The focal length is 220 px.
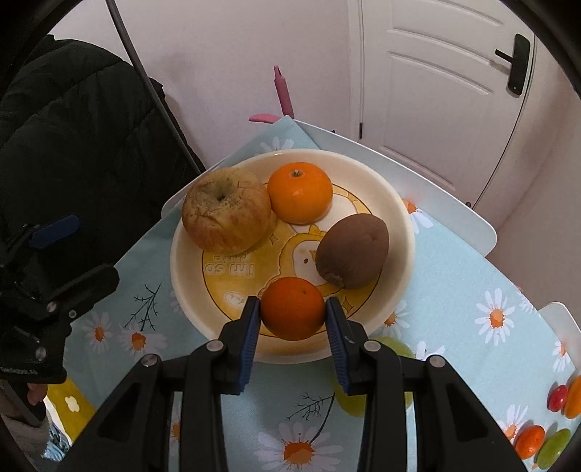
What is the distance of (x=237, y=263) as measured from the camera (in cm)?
18.9

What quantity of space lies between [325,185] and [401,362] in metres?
0.143

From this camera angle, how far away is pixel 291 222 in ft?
0.631

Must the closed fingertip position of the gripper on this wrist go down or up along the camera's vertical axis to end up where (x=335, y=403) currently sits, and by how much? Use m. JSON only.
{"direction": "down", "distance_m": 0.074}

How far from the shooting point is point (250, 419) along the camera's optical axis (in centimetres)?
12.7

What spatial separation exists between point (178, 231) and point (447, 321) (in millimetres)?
243

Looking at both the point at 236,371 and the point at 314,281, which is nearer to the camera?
the point at 236,371

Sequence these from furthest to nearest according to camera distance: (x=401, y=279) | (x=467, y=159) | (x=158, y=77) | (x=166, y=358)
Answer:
1. (x=467, y=159)
2. (x=158, y=77)
3. (x=166, y=358)
4. (x=401, y=279)

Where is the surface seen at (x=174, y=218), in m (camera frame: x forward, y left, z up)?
(0.207, 0.120, 0.030)

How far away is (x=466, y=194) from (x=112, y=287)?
4.201 ft

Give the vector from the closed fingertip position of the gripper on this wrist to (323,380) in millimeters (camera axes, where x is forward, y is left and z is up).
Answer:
(9, -22, -59)

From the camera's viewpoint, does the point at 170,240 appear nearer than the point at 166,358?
No

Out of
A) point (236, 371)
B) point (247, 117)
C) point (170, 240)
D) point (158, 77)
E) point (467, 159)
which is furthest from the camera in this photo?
point (467, 159)

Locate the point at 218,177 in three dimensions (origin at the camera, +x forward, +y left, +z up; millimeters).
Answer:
(159, 55, 53)

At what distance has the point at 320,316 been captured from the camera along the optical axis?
0.355ft

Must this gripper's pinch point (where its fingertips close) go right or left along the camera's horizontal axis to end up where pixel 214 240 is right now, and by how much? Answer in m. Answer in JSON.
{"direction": "left", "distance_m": 0.054}

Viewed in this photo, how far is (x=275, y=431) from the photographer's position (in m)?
0.120

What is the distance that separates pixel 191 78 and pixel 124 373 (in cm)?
67.8

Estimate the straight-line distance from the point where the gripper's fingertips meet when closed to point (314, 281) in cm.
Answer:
4.8

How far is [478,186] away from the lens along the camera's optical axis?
760 millimetres

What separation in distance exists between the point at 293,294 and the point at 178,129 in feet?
1.831

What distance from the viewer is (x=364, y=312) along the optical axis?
142 mm

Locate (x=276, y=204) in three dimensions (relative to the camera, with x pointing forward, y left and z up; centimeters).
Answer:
(18.0, 1.2, 3.5)

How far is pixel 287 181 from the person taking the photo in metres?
0.173

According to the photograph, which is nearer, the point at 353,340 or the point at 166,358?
the point at 353,340

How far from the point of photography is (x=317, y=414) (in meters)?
0.125

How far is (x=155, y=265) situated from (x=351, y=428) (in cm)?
23.8
